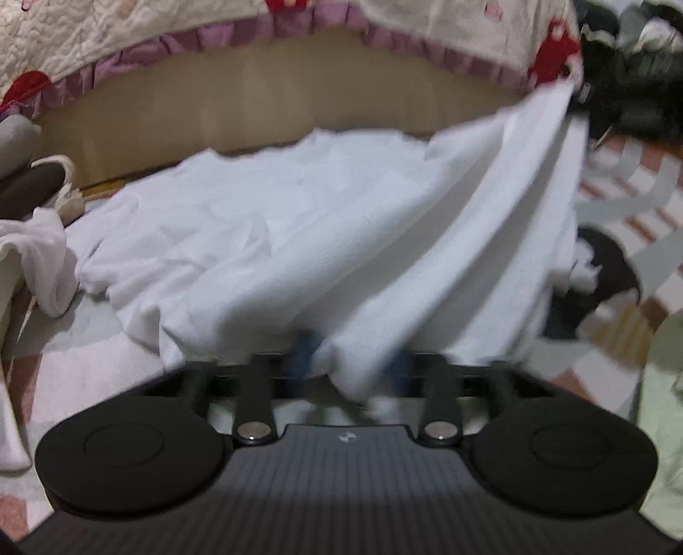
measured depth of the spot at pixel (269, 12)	0.36m
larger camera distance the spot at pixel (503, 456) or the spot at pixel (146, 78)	The spot at pixel (146, 78)
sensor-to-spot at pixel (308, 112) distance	0.50m
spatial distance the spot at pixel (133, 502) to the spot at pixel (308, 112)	0.56m
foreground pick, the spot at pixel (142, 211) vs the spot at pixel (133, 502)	The spot at pixel (133, 502)
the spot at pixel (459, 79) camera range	0.52m
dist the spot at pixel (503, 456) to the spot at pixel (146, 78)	0.58m
